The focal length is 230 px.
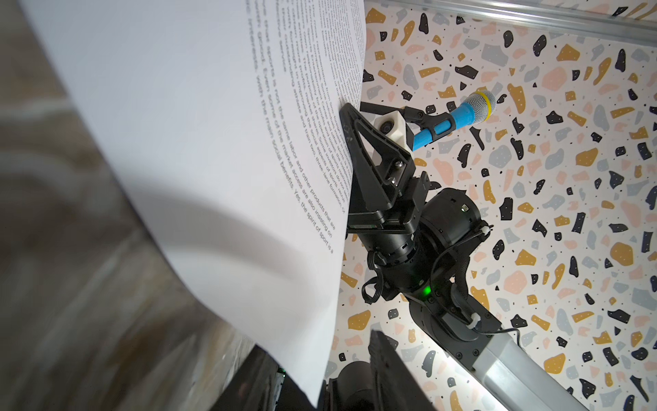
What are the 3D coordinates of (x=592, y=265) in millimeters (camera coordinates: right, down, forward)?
(688, 119, 585)

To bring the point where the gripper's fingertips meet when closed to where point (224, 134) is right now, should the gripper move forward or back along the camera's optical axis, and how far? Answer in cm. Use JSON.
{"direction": "back", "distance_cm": 2.8}

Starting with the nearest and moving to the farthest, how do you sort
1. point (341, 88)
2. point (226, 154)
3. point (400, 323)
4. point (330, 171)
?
point (226, 154), point (330, 171), point (341, 88), point (400, 323)

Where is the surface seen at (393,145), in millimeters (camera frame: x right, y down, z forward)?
(60, -56, 197)

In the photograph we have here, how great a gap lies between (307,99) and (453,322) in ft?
0.751

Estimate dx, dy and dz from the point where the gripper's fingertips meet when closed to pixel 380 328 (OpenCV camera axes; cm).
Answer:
(14.0, 20.9, 46.8)

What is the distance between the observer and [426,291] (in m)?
0.249

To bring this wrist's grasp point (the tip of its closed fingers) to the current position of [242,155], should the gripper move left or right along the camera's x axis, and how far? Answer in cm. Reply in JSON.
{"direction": "left", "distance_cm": 2.6}

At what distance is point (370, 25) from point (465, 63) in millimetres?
258

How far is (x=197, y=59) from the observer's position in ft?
0.181

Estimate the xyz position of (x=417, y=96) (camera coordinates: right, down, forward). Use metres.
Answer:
(0.240, -0.282, 0.582)

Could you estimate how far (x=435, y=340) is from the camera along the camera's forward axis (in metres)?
0.238

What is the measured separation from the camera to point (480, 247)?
58.6 centimetres

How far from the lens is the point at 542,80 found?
1.923ft

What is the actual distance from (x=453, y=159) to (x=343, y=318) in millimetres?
467

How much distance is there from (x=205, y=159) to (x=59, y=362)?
0.149ft

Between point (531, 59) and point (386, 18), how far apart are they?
1.251 ft

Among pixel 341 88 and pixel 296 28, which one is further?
pixel 341 88

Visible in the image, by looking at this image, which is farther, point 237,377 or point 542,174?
point 542,174

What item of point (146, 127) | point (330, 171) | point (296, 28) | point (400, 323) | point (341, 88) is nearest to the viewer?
point (146, 127)

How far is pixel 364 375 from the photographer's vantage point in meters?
0.259

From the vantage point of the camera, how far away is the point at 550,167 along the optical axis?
592mm

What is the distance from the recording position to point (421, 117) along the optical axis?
1.327 feet

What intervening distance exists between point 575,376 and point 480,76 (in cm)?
74.3

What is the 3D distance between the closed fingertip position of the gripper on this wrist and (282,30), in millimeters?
127

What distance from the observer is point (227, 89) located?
0.066 metres

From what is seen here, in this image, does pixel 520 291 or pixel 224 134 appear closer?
pixel 224 134
